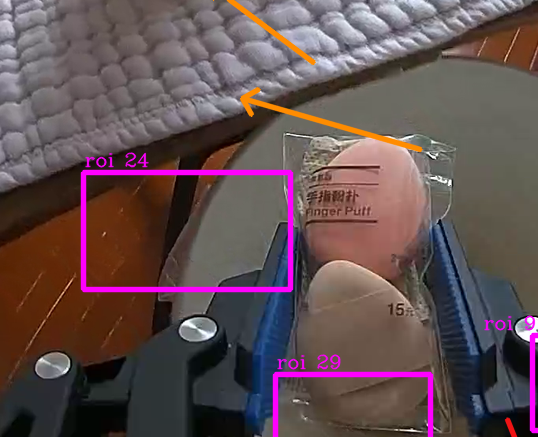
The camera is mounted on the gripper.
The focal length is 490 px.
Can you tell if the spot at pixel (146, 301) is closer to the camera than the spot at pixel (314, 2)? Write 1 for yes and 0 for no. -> 0
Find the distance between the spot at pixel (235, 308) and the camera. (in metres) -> approx. 0.096 m
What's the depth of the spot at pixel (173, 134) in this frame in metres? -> approx. 0.141 m
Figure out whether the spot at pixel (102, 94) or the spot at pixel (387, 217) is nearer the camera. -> the spot at pixel (387, 217)
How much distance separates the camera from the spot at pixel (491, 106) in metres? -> approx. 0.240 m
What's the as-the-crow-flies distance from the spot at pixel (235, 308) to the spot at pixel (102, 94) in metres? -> approx. 0.086 m
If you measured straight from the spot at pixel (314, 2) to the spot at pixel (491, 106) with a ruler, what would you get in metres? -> approx. 0.141 m
